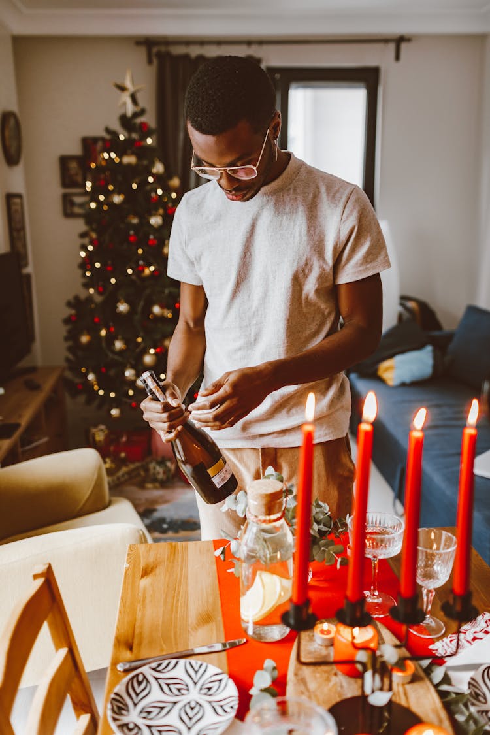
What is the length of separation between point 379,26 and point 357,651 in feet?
13.7

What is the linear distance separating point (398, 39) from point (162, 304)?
2.45m

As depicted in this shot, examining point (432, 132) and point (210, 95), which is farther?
point (432, 132)

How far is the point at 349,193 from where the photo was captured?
1.26 metres

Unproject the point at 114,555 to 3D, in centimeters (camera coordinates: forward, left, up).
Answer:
(162, 35, -51)

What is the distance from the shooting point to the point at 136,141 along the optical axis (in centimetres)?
343

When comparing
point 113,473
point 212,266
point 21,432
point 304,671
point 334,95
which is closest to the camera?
point 304,671

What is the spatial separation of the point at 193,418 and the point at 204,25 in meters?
3.60

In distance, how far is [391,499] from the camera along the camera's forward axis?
3.12 meters

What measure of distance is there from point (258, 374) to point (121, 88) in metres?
2.77

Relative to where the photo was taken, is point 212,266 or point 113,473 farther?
point 113,473

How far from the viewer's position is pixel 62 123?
4047 millimetres

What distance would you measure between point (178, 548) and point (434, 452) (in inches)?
66.9

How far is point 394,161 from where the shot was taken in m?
4.29

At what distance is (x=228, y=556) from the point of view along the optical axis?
3.59 ft

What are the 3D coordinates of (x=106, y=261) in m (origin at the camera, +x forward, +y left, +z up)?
(3.47, 0.80, 0.62)

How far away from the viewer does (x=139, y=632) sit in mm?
936

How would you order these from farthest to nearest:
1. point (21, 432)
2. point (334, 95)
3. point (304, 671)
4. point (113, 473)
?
1. point (334, 95)
2. point (113, 473)
3. point (21, 432)
4. point (304, 671)

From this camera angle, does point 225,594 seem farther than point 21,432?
No

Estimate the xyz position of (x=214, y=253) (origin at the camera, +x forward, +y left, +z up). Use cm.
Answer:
(133, 7, 25)

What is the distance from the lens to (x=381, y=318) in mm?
1321

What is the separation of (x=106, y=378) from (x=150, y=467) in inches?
23.9

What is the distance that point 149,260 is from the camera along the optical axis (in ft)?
11.4
